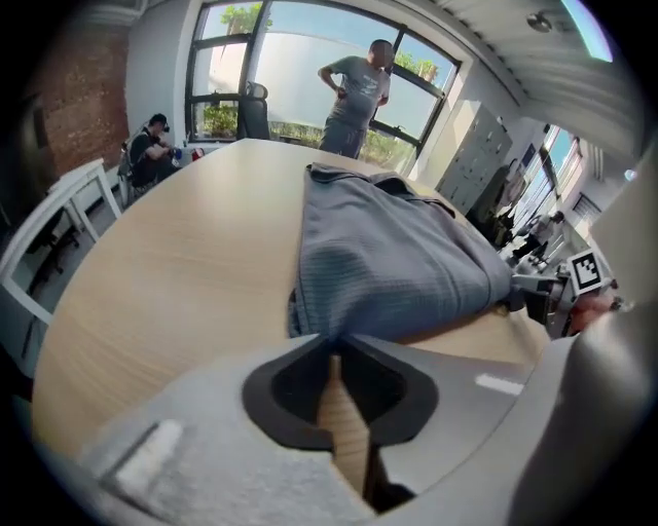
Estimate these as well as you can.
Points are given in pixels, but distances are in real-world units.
distance from the spot at (216, 193) to the spot at (194, 193) is roughly 4.0 centimeters
The distance from the camera to the spot at (224, 342) is 9.3 centimeters.
Seen from the camera, the spot at (194, 193) lies at a depth of 19.7 centimeters.
The spot at (331, 132) has a depth from the camera of 112.8 centimeters.
The scene depth at the spot at (428, 161) is 168.4 centimeters.
In camera coordinates, the spot at (206, 276) has a depth of 12.2 centimeters.
Of the spot at (216, 193) and the spot at (313, 150), the one farther from the camera is the spot at (313, 150).
The straight-line distance between the spot at (428, 161) and the spot at (224, 342) is 252.6 centimeters.
